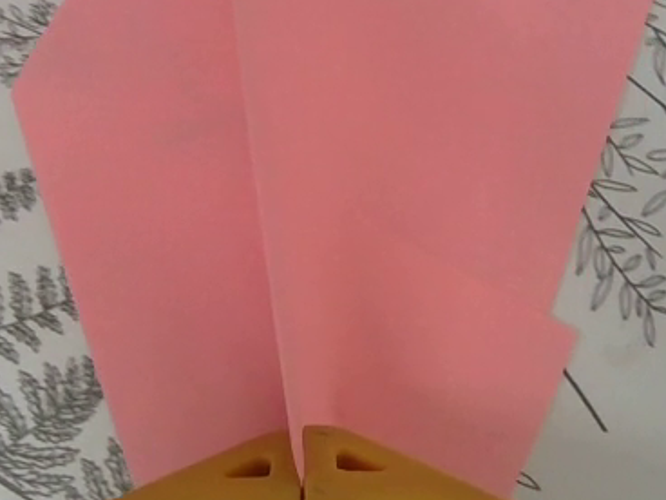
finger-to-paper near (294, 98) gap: 5.8 centimeters
